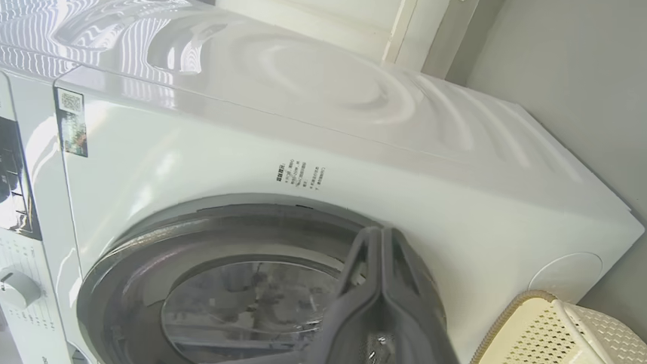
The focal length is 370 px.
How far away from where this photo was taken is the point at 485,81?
0.973 meters

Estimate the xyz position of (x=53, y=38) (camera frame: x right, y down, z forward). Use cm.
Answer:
(-27.7, -14.7, 40.1)

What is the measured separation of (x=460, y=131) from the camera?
50.6cm

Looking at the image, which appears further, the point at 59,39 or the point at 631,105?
the point at 631,105

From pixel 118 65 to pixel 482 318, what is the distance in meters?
0.549

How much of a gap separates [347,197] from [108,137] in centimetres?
23.2

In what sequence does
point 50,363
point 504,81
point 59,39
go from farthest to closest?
point 504,81
point 50,363
point 59,39

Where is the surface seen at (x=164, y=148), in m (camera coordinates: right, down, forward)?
(-0.148, -0.031, 0.365)

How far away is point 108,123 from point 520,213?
17.02 inches

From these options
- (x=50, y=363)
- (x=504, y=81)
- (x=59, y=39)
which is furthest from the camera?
(x=504, y=81)

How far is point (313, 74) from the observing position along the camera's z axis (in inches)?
20.44

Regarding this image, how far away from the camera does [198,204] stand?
0.389 metres

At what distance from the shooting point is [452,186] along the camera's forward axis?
15.07 inches

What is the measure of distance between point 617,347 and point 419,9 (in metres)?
0.996

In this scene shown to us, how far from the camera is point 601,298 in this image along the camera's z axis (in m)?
0.485

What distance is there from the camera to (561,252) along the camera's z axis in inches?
17.25

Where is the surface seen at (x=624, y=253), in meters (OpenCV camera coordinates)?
(0.399, 0.096, 0.443)

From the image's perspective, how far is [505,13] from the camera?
942mm

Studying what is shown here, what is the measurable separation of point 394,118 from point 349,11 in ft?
2.378

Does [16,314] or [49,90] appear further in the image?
[16,314]

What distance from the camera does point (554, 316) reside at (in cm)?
47.7

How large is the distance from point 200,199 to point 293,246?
0.107 m

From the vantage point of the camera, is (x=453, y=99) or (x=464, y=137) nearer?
(x=464, y=137)
